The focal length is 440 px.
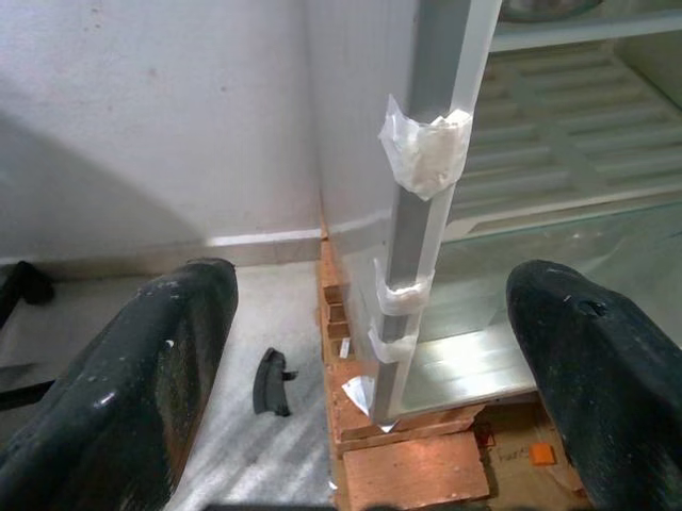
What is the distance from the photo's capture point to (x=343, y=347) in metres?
0.64

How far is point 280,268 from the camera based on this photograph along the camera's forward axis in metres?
0.91

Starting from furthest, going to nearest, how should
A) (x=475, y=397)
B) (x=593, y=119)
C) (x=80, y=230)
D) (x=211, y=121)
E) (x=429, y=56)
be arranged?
(x=80, y=230) → (x=211, y=121) → (x=475, y=397) → (x=593, y=119) → (x=429, y=56)

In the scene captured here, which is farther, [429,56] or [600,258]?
[600,258]

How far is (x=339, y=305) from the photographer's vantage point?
2.253 feet

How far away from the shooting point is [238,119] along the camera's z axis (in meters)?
0.66

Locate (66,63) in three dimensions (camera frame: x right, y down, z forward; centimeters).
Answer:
(-36.3, -25.5, 56.4)

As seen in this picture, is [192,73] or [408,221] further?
[192,73]

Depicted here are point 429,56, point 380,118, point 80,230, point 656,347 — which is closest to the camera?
point 656,347

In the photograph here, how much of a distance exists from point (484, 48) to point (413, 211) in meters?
0.08

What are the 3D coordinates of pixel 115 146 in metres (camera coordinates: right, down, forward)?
(-0.356, -0.173, 0.672)

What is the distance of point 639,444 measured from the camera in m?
0.06

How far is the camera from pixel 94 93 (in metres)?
0.60

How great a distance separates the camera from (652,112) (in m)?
0.44

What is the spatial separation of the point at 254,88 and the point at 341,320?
372 millimetres

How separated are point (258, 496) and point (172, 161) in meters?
0.56

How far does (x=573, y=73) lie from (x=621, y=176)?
15.4 centimetres

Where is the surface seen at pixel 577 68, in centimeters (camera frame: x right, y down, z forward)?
(26.0, -21.1, 47.8)

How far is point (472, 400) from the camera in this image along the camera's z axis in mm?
529

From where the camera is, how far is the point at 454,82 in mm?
166

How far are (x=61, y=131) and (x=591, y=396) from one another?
0.76 metres

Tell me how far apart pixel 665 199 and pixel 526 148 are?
0.427ft

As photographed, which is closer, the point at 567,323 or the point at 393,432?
the point at 567,323
